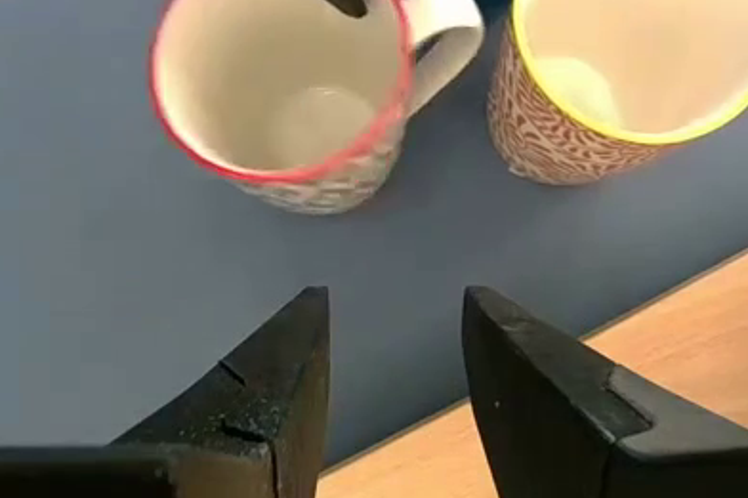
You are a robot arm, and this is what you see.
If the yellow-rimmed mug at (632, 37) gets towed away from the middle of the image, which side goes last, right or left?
left
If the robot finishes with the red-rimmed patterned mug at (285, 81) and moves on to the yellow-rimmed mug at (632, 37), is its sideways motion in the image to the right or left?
right
